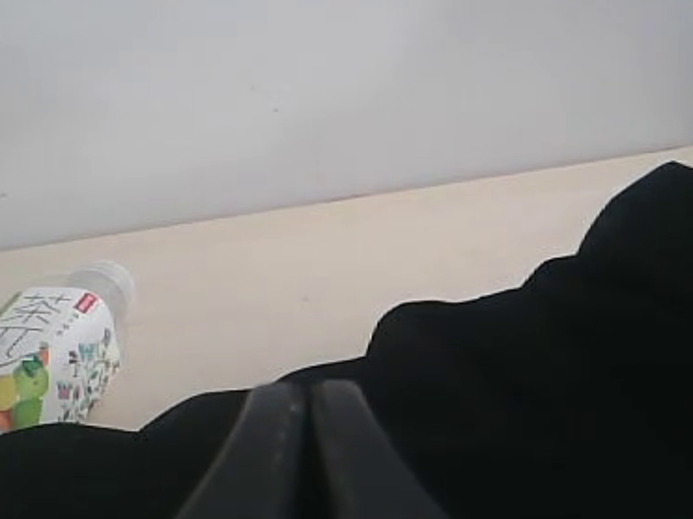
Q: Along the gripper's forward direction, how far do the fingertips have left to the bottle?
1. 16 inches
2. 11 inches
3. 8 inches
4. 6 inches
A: 2.
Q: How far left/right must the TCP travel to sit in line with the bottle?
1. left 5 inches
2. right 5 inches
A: 1.
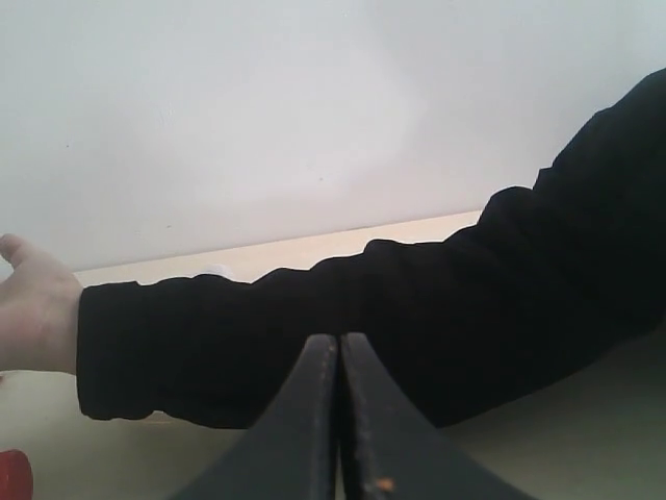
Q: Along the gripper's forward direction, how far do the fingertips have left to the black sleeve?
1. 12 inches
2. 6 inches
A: 2.
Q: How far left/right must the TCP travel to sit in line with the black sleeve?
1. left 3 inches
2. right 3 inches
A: 2.
